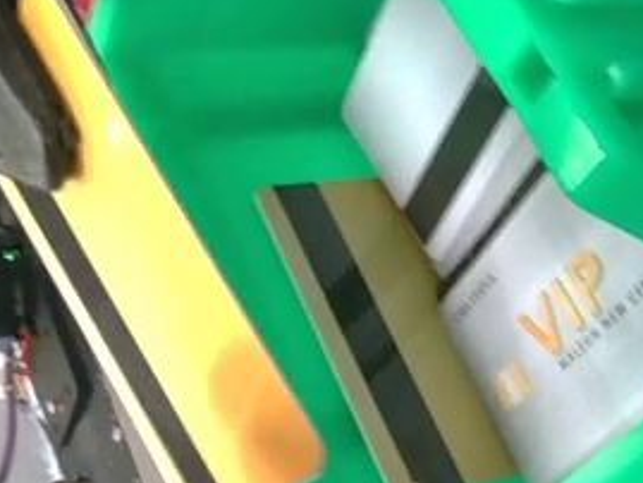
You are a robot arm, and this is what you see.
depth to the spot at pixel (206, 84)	272 mm
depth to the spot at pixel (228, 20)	269 mm
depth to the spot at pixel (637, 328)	197 mm
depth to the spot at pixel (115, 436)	521 mm
